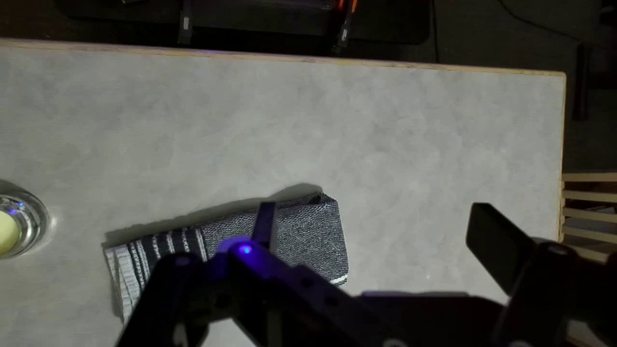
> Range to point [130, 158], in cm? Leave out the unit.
48.9
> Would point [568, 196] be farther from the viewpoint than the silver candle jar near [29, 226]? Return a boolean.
true
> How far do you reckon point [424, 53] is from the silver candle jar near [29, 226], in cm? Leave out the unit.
154.6
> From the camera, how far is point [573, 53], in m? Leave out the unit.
1.881
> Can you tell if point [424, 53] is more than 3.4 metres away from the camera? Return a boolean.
false
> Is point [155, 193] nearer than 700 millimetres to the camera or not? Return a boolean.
true
